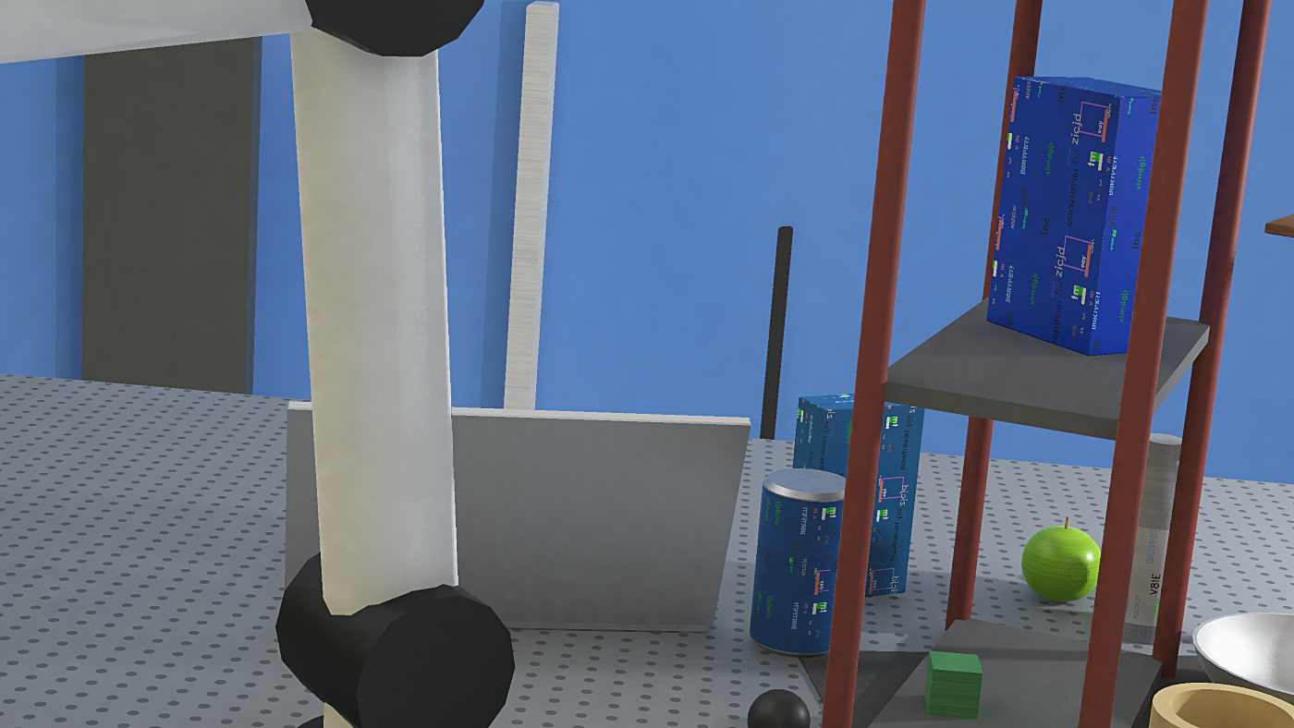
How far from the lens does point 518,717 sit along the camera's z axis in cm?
132.4

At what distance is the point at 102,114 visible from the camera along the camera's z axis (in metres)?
3.16

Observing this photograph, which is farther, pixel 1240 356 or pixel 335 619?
pixel 1240 356

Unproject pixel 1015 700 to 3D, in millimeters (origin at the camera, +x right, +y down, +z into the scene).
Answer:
(246, 225, 1375)

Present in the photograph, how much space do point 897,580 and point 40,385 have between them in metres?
0.90

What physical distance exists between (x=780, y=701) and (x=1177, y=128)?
0.44m

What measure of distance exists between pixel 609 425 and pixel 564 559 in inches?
4.85

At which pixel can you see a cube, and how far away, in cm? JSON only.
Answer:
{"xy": [953, 685], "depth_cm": 133.6}

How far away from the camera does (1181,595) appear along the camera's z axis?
145.1 cm

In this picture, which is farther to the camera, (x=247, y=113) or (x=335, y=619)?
(x=247, y=113)

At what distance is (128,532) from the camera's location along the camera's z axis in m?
1.61

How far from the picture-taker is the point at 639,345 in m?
3.77

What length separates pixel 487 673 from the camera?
3.752ft

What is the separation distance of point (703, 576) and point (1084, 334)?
1.098ft

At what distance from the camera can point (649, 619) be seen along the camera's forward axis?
4.849ft

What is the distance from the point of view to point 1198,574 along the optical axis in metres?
1.70

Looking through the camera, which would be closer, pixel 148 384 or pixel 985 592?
pixel 985 592

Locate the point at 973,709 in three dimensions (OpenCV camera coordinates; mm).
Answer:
(212, 224, 1339)

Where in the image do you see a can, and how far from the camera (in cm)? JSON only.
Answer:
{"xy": [797, 562], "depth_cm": 143.3}
